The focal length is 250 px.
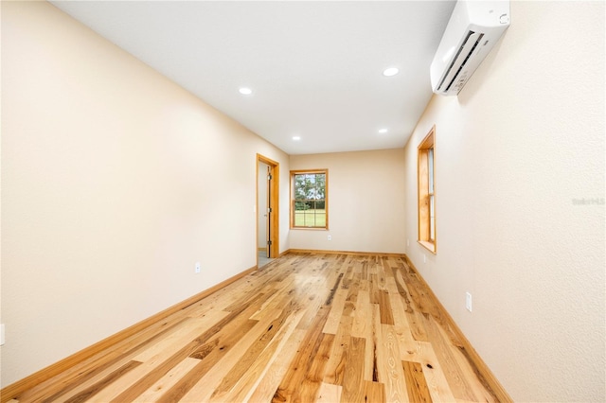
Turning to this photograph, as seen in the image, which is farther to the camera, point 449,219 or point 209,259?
point 209,259

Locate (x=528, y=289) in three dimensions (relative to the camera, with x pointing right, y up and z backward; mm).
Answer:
(1054, -413, -1149)

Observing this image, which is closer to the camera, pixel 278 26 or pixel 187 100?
pixel 278 26

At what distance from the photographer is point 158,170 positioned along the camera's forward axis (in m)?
2.42

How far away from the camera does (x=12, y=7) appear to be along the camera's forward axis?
1432mm

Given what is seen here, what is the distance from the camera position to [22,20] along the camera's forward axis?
148 cm

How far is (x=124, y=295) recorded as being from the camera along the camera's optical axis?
6.73 feet

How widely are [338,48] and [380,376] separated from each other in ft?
7.99

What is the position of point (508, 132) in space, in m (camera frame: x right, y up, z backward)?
(1.09, 0.36, -1.31)

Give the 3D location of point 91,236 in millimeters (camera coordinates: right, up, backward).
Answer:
(-1565, -263, -1822)

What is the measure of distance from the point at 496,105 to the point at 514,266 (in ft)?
2.98

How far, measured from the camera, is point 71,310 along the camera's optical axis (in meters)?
1.69

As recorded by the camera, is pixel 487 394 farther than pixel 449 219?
No

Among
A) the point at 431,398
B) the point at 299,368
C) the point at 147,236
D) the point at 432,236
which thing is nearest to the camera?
the point at 431,398

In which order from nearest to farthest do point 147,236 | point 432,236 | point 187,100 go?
point 147,236, point 187,100, point 432,236

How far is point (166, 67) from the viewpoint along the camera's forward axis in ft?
7.67

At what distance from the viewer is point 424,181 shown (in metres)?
3.81

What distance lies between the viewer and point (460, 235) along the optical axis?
6.64 feet

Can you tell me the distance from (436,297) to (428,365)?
126 cm

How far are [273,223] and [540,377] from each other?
187 inches

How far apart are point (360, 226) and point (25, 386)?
17.3 ft

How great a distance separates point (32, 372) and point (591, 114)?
299 centimetres

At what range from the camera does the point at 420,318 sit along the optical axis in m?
2.39
